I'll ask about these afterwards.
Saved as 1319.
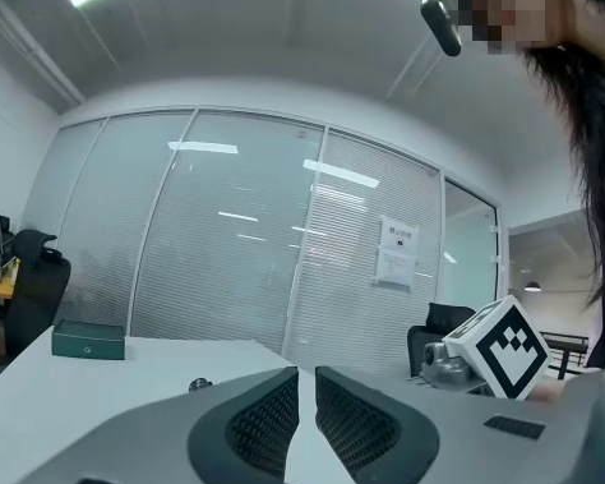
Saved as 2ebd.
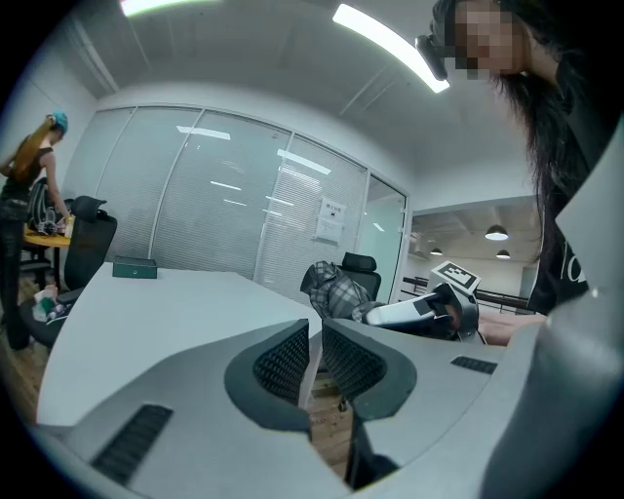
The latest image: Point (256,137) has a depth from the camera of 1.30 m.
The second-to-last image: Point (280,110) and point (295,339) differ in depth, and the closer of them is point (295,339).
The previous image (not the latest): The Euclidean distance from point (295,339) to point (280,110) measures 1.73 m.
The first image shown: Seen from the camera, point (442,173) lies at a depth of 1.52 m.
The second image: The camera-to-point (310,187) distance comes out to 1.54 m.
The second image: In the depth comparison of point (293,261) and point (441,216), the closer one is point (293,261).
